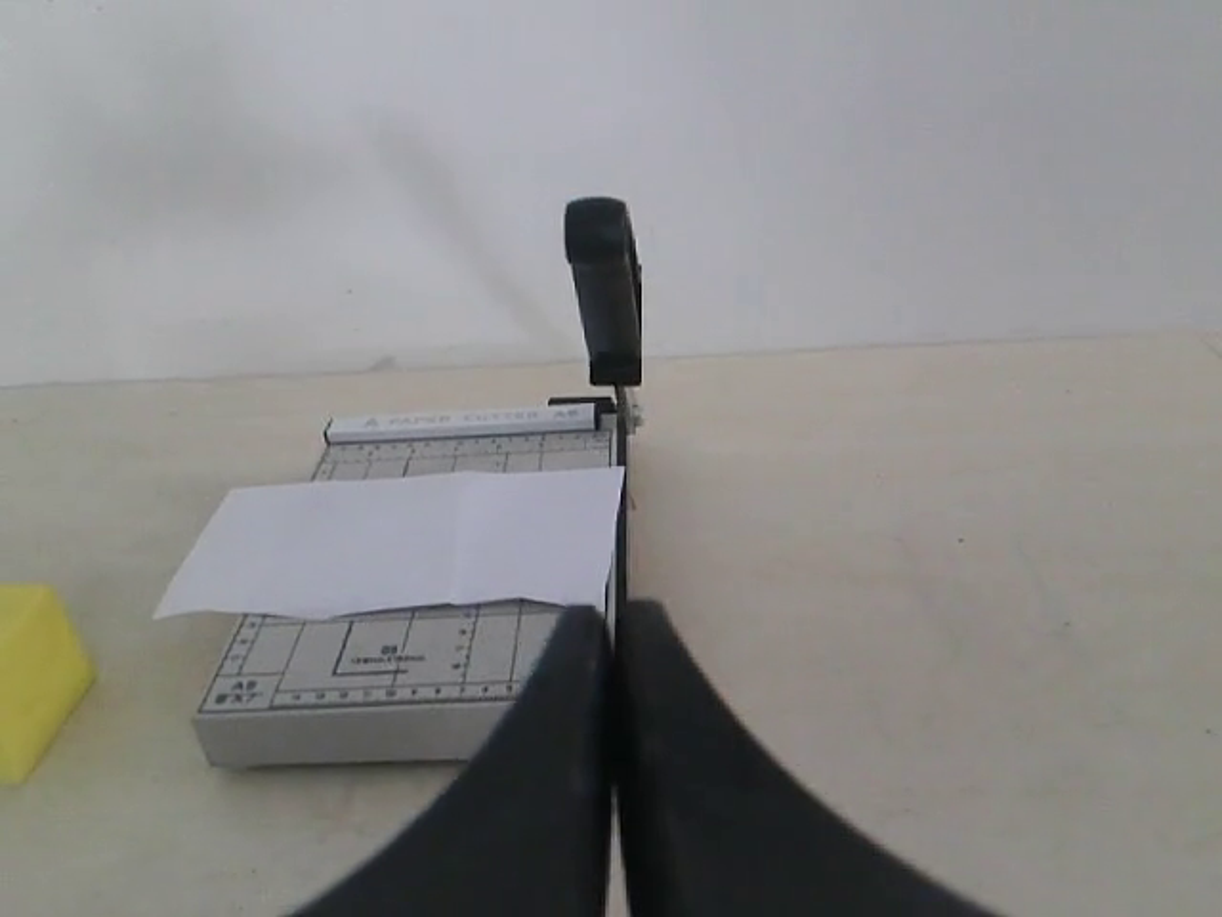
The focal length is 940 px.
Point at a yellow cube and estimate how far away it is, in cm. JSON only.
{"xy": [44, 660], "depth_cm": 42.9}
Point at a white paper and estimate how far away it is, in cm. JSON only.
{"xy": [325, 549], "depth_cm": 47.6}
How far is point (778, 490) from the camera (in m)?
0.552
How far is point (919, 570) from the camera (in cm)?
48.5
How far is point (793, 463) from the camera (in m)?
0.573
